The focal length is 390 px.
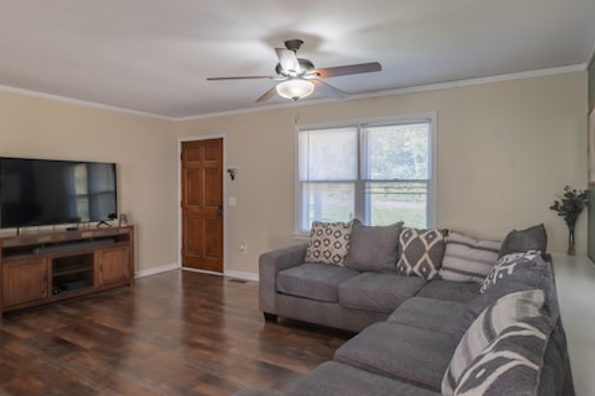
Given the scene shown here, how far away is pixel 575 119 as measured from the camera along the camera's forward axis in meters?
3.48

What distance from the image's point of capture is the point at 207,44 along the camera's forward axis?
9.82ft

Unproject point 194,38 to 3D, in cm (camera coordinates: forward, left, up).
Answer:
(286, 75, 118)

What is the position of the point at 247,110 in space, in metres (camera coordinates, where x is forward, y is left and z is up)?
(5.43, 0.70, 1.23)

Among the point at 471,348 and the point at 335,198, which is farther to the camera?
the point at 335,198

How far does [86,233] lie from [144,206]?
48.1 inches

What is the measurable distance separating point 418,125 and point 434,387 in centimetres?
313

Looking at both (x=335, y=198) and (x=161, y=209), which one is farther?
(x=161, y=209)

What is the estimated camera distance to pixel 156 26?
105 inches

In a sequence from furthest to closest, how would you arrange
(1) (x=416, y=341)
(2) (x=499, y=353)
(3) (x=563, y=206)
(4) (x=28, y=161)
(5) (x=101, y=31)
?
(4) (x=28, y=161), (3) (x=563, y=206), (5) (x=101, y=31), (1) (x=416, y=341), (2) (x=499, y=353)

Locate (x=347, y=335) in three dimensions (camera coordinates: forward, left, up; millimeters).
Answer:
(3530, -464, -1253)

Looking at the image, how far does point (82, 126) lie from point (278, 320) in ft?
11.5

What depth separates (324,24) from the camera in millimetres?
2616

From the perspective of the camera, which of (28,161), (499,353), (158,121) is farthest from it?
(158,121)

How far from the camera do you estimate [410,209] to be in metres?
4.31

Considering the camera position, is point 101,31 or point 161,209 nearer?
point 101,31

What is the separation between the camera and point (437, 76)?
3854 millimetres

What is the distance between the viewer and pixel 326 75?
2944 millimetres

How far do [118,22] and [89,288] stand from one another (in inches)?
130

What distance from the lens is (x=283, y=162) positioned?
5.19 meters

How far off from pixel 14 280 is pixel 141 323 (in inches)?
56.9

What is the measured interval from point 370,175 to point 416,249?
3.86 feet

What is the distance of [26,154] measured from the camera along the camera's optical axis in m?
4.49
